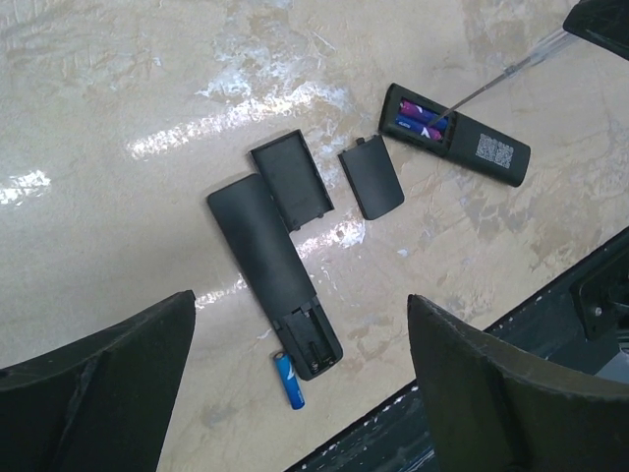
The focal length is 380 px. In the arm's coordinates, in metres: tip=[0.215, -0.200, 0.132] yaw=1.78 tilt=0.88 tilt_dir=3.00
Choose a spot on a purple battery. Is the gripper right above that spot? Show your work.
Purple battery: pixel (405, 122)
Going straight down, the gripper lands at: (242, 271)
Error right in the image ~ 0.124 m
Error up in the image ~ 0.109 m
Image right, in the arm's axes = (cos(yaw), sin(yaw)) = (cos(1.78), sin(1.78)) = (-0.208, 0.978)
Image up, in the arm's axes = (-sin(yaw), cos(yaw)) = (-0.978, -0.208)
Move = error right * image right + error up * image up = 0.124 * (-0.208, 0.978) + 0.109 * (-0.978, -0.208) = (-0.132, 0.099) m
Target = tip + move = (0.215, -0.200) + (-0.132, 0.099) = (0.083, -0.101) m
Length of the move = sqrt((-0.132)**2 + 0.099**2) = 0.165 m
Lined up (within 0.02 m)? 0.165 >= 0.02, so no
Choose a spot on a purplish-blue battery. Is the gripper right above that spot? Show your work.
Purplish-blue battery: pixel (282, 363)
Going straight down, the gripper lands at: (242, 271)
Error right in the image ~ 0.029 m
Error up in the image ~ -0.066 m
Image right, in the arm's axes = (cos(yaw), sin(yaw)) = (cos(1.78), sin(1.78)) = (-0.208, 0.978)
Image up, in the arm's axes = (-sin(yaw), cos(yaw)) = (-0.978, -0.208)
Move = error right * image right + error up * image up = 0.029 * (-0.208, 0.978) + (-0.066) * (-0.978, -0.208) = (0.059, 0.042) m
Target = tip + move = (0.215, -0.200) + (0.059, 0.042) = (0.274, -0.158) m
Length of the move = sqrt(0.059**2 + 0.042**2) = 0.072 m
Lined up (within 0.02 m)? 0.072 >= 0.02, so no
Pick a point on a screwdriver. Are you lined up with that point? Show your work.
Screwdriver: pixel (551, 48)
Going straight down, the gripper lands at: (242, 271)
Error right in the image ~ 0.297 m
Error up in the image ~ 0.201 m
Image right, in the arm's axes = (cos(yaw), sin(yaw)) = (cos(1.78), sin(1.78)) = (-0.208, 0.978)
Image up, in the arm's axes = (-sin(yaw), cos(yaw)) = (-0.978, -0.208)
Move = error right * image right + error up * image up = 0.297 * (-0.208, 0.978) + 0.201 * (-0.978, -0.208) = (-0.258, 0.249) m
Target = tip + move = (0.215, -0.200) + (-0.258, 0.249) = (-0.043, 0.049) m
Length of the move = sqrt((-0.258)**2 + 0.249**2) = 0.359 m
Lined up (within 0.02 m)? 0.359 >= 0.02, so no
